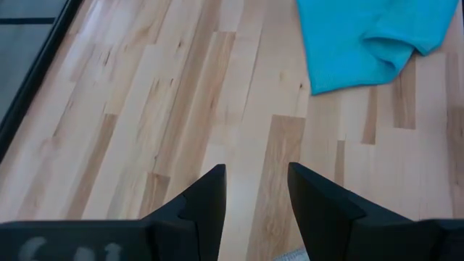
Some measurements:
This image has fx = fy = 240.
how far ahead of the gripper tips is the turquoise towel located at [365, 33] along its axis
Still 10.5 inches.
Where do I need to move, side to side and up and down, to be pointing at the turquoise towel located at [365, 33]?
Approximately 6.9 inches right and 3.0 inches up.
